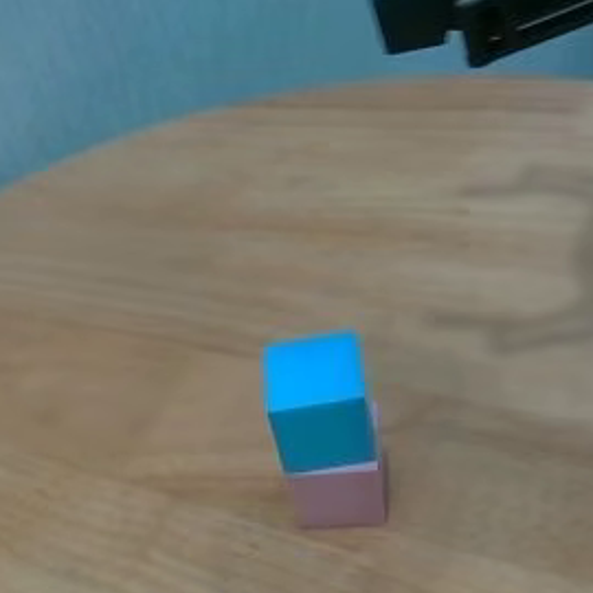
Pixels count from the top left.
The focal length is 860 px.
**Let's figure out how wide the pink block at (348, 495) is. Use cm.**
3.1 cm

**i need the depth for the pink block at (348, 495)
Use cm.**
28.2 cm

